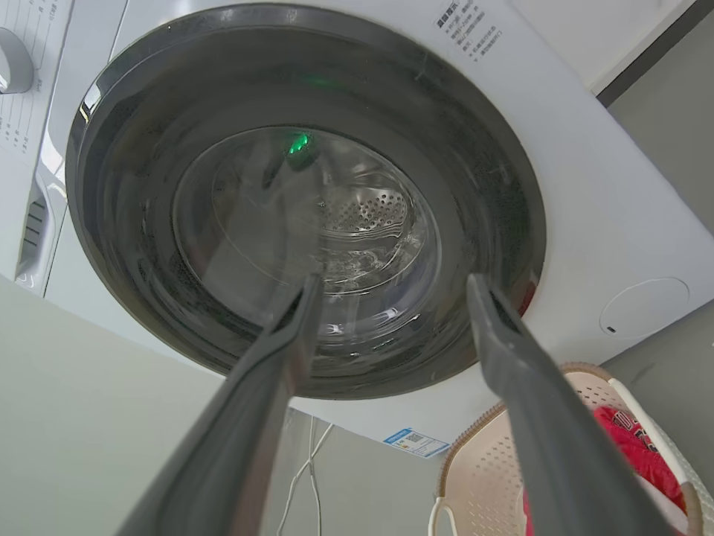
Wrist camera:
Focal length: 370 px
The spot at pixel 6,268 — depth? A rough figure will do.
Around 20 inches
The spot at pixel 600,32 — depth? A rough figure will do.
Around 31 inches
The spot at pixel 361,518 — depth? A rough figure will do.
Around 35 inches
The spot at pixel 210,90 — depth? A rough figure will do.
Around 12 inches
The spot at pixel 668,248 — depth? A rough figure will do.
Around 15 inches
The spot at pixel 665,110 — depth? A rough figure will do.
Around 27 inches
